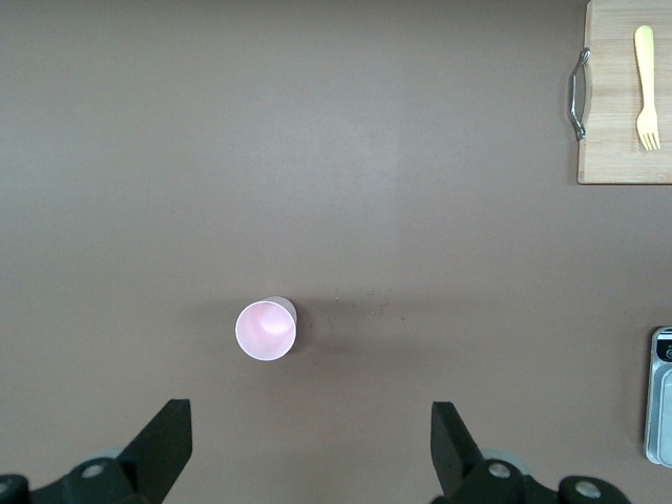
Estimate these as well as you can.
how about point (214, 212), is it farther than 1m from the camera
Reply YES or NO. NO
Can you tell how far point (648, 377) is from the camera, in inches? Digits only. 23.1
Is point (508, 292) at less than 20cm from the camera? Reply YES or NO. NO
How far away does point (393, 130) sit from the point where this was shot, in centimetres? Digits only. 56.0
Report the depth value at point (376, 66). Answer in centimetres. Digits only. 55.2
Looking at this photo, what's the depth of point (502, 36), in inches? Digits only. 21.4
